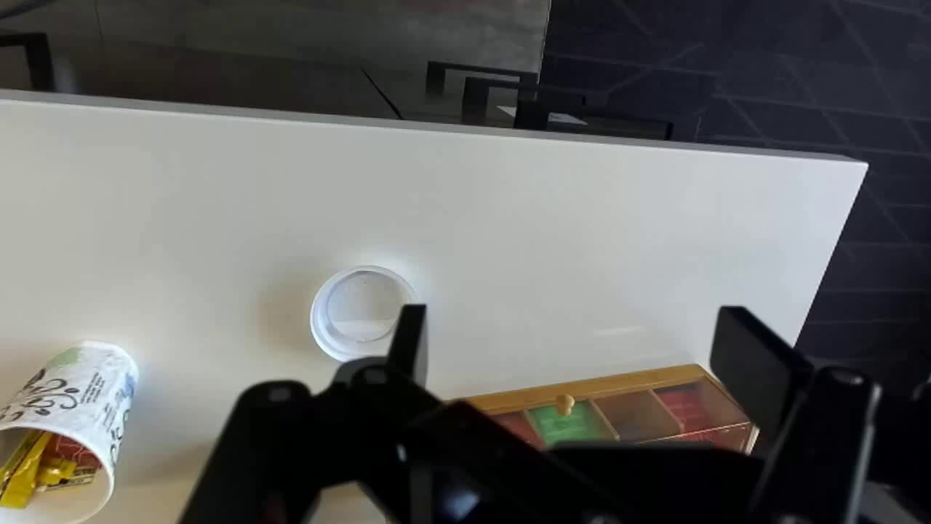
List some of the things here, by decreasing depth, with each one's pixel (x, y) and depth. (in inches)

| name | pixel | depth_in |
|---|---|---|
| white plastic lid | [354, 314] | 18.3 |
| yellow packet | [81, 476] | 14.6 |
| yellow packet | [52, 470] | 14.5 |
| red packet | [60, 446] | 14.4 |
| yellow packet | [16, 445] | 14.2 |
| white paper cup | [84, 394] | 14.1 |
| yellow packet | [20, 486] | 13.7 |

